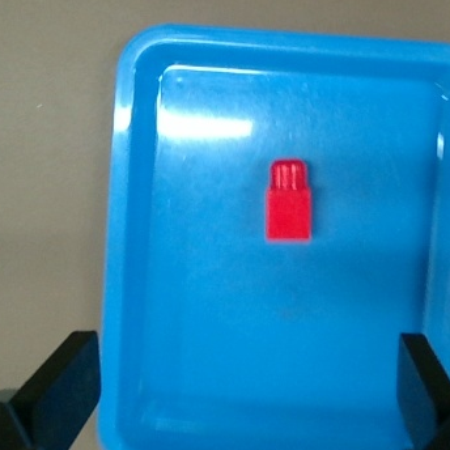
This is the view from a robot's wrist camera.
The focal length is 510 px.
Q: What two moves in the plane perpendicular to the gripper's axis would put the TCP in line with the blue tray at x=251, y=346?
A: 1.2 cm to the left; 9.4 cm down.
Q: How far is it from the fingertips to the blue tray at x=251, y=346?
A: Around 24.4 cm.
